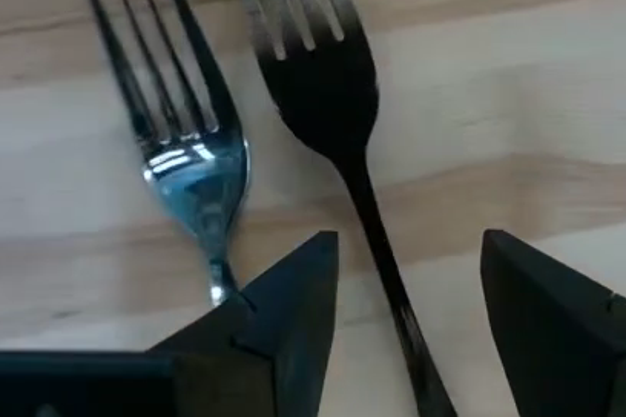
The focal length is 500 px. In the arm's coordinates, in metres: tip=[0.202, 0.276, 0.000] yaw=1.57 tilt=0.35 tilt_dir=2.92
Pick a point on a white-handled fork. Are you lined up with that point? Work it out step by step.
White-handled fork: at (184, 149)
Where the gripper would land: (410, 247)
Gap right in the picture ≈ -0.052 m
Gap up in the picture ≈ 0.024 m
Picture right, in the arm's axes = (cos(yaw), sin(yaw)) = (cos(1.57), sin(1.57)) = (0.001, 1.000)
Picture up, in the arm's axes = (-sin(yaw), cos(yaw)) = (-1.000, 0.001)
Move = gap right × picture right + gap up × picture up = -0.052 × (0.001, 1.000) + 0.024 × (-1.000, 0.001) = (-0.024, -0.052) m
Target = tip + move = (0.202, 0.276) + (-0.024, -0.052) = (0.178, 0.224) m
Length of the move = √((-0.024)² + (-0.052)²) = 0.057 m
Lined up (within 0.02 m)? 0.057 ≥ 0.02, so no
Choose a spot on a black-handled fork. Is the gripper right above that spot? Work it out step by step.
Black-handled fork: at (324, 88)
Where the gripper would land: (410, 247)
Gap right in the picture ≈ -0.020 m
Gap up in the picture ≈ 0.037 m
Picture right, in the arm's axes = (cos(yaw), sin(yaw)) = (cos(1.57), sin(1.57)) = (0.001, 1.000)
Picture up, in the arm's axes = (-sin(yaw), cos(yaw)) = (-1.000, 0.001)
Move = gap right × picture right + gap up × picture up = -0.020 × (0.001, 1.000) + 0.037 × (-1.000, 0.001) = (-0.037, -0.020) m
Target = tip + move = (0.202, 0.276) + (-0.037, -0.020) = (0.165, 0.256) m
Length of the move = √((-0.037)² + (-0.020)²) = 0.042 m
Lined up (within 0.02 m)? 0.042 ≥ 0.02, so no
